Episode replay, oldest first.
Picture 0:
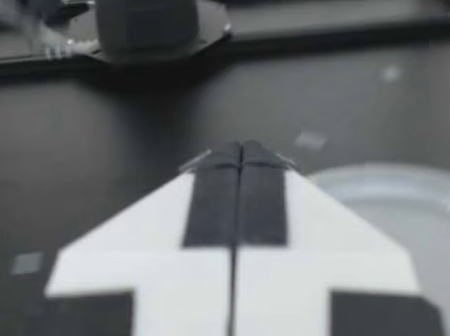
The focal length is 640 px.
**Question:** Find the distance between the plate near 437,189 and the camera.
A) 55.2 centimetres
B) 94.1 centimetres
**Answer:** A) 55.2 centimetres

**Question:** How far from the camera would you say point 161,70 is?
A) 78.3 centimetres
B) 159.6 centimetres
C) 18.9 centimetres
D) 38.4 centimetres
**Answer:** A) 78.3 centimetres

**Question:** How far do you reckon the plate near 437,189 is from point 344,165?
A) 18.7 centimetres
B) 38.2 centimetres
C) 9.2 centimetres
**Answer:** C) 9.2 centimetres

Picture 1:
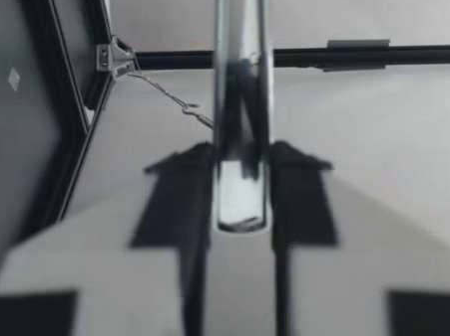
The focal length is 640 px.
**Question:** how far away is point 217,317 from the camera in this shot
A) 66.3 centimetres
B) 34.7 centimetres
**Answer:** A) 66.3 centimetres

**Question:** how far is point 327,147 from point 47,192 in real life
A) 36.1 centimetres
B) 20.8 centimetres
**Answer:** A) 36.1 centimetres

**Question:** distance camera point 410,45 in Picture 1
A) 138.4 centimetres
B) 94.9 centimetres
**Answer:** B) 94.9 centimetres

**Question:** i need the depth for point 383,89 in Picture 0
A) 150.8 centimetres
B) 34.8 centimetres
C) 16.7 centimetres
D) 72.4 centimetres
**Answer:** D) 72.4 centimetres

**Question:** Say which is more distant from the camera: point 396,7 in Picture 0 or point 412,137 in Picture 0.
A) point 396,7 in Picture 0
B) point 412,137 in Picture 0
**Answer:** A) point 396,7 in Picture 0

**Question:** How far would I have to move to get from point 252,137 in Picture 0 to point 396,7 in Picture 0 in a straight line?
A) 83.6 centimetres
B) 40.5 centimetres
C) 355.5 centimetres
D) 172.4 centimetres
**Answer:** B) 40.5 centimetres

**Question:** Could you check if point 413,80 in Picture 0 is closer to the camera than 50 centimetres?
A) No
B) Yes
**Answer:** A) No

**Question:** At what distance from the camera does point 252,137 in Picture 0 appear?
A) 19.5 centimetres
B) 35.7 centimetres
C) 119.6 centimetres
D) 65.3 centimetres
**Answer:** D) 65.3 centimetres

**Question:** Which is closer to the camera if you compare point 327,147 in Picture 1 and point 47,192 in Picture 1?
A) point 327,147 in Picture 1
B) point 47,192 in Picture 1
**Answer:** B) point 47,192 in Picture 1

